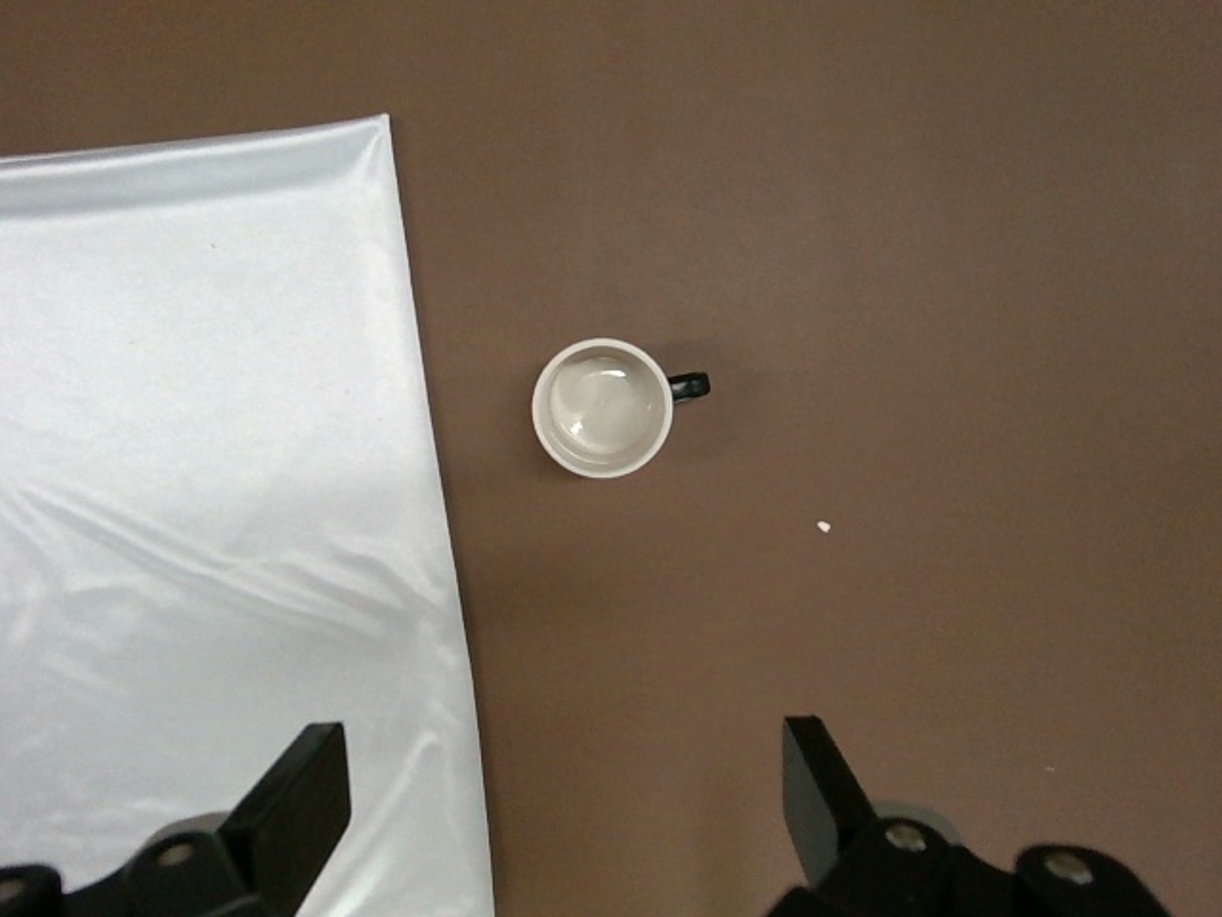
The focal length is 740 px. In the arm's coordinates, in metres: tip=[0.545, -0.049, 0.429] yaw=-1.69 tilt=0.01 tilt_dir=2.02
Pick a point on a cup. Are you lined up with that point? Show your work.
Cup: at (604, 402)
Going straight down, the gripper lands at: (602, 470)
Gap right in the picture ≈ 0.003 m
Gap up in the picture ≈ 0.055 m
Picture right, in the arm's axes = (cos(yaw), sin(yaw)) = (cos(-1.69), sin(-1.69)) = (-0.119, -0.993)
Picture up, in the arm's axes = (-sin(yaw), cos(yaw)) = (0.993, -0.119)
Move = gap right × picture right + gap up × picture up = 0.003 × (-0.119, -0.993) + 0.055 × (0.993, -0.119) = (0.054, -0.010) m
New position = tip + move = (0.545, -0.049) + (0.054, -0.010) = (0.599, -0.059) m
Length of the move = √(0.054² + (-0.010)²) = 0.055 m
Lined up (within 0.02 m)? 0.055 ≥ 0.02, so no
